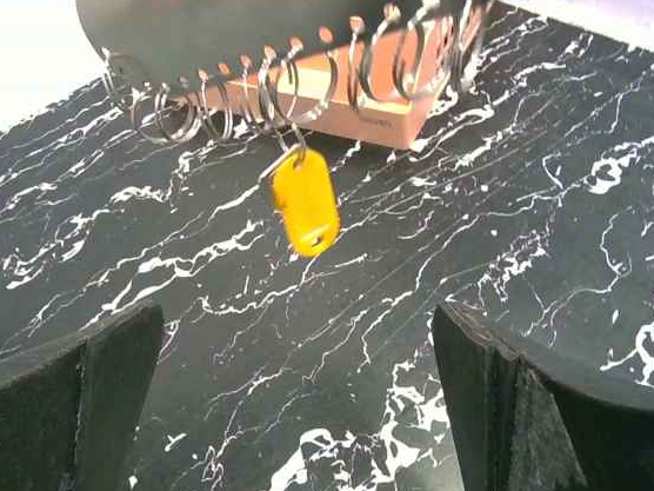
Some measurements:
what is distance of point x=642, y=391 to the camera
Round it. Reply in plain English. Answer: The distance between the lens and point x=642, y=391 is 7 cm.
I want to know how far point x=540, y=210 is from the camera. Round it. Reply in plain English. Answer: The picture puts point x=540, y=210 at a depth of 38 cm.
Answer this for the image: point x=81, y=123 closer to the camera than point x=499, y=210? Answer: no
Range to point x=334, y=460? Round it. Reply in plain English. Answer: The distance between the camera and point x=334, y=460 comes out to 28 cm.
Camera distance of point x=209, y=205? Round it. Reply in plain English. Answer: The z-distance from the camera to point x=209, y=205 is 44 cm.
Camera distance of point x=34, y=108? Round it. Reply in plain English. Answer: As far as I can tell, point x=34, y=108 is 61 cm from the camera.
Straight-line distance, point x=81, y=123 to point x=209, y=205? Round it. Reply in plain English. Answer: Point x=81, y=123 and point x=209, y=205 are 25 cm apart.
